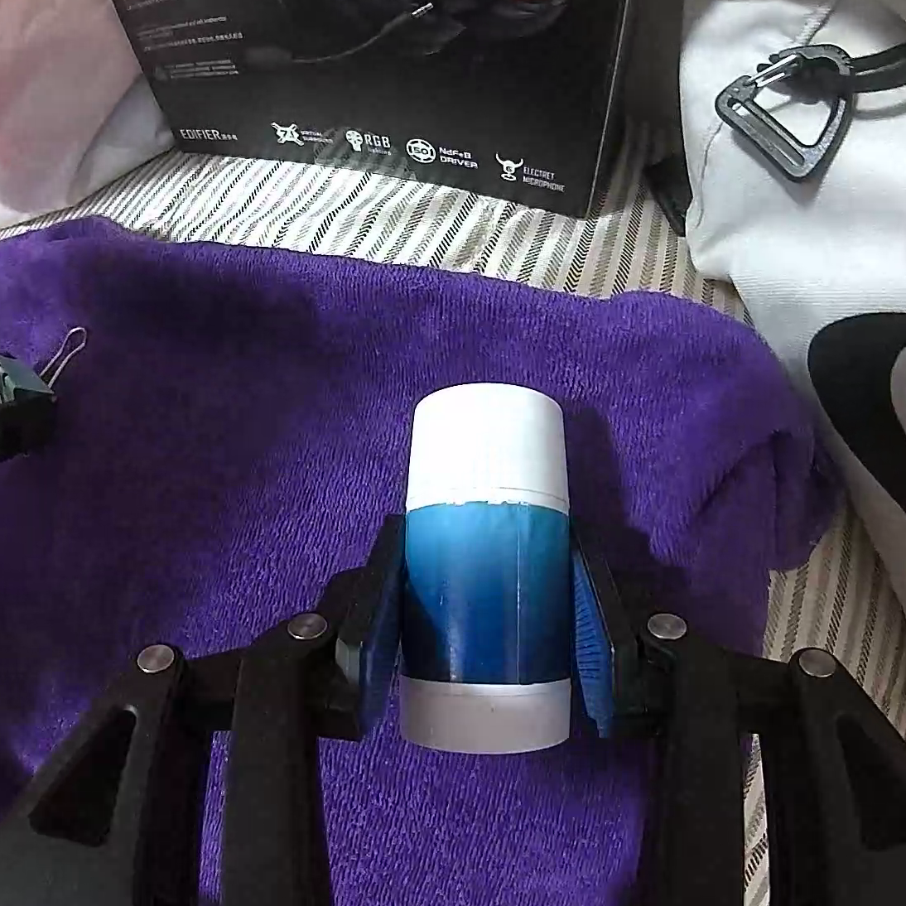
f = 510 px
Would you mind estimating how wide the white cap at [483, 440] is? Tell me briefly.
1.3 inches
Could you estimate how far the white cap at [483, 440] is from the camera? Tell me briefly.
Approximately 4.0 inches.
